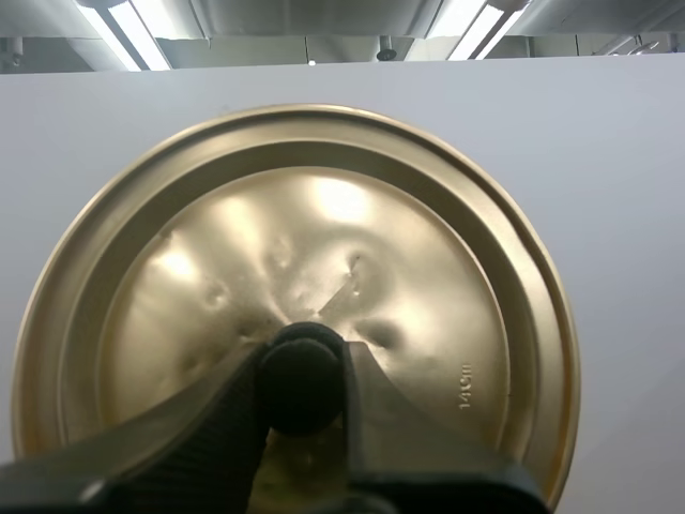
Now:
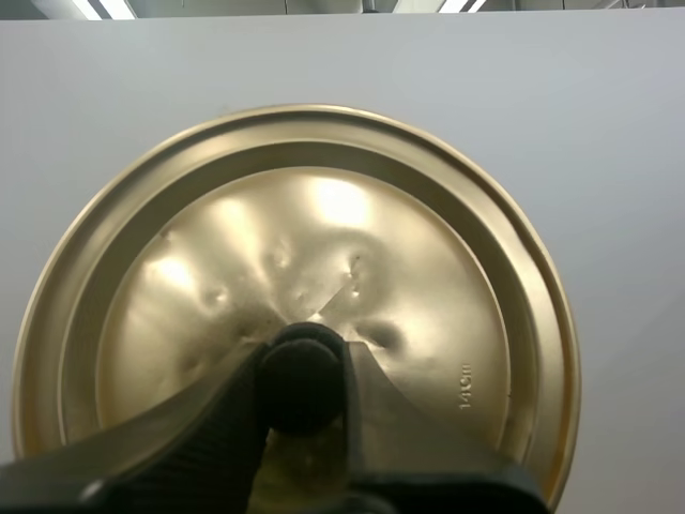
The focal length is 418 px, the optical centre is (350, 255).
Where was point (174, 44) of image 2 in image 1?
[198, 90]
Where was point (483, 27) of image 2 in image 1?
[489, 72]
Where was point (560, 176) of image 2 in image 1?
[568, 211]
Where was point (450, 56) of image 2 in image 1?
[458, 99]
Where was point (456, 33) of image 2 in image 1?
[464, 78]
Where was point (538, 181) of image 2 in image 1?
[547, 217]
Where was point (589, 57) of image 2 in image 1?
[592, 98]
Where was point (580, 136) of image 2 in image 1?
[586, 173]
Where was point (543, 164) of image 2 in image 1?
[550, 200]
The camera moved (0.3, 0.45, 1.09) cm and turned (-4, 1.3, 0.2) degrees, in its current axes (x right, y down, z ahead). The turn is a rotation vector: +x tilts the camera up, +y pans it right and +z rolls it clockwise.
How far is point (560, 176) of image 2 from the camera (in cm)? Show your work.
Match in image 1: (568, 211)
Lens distortion: small
With the camera's turn undone = (568, 211) rotated by (4, -1.3, -0.2) degrees = (558, 181)
Disparity in y = 181 - 176 = 5 px, too small to triangulate
Estimated depth ≈ 44.5 cm
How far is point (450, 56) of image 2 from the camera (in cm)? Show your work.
Match in image 1: (458, 99)
Lens distortion: small
With the camera's turn undone = (458, 99) rotated by (4, -1.3, -0.2) degrees = (450, 65)
Disparity in y = 65 - 56 = 9 px, too small to triangulate
Estimated depth ≈ 41.2 cm
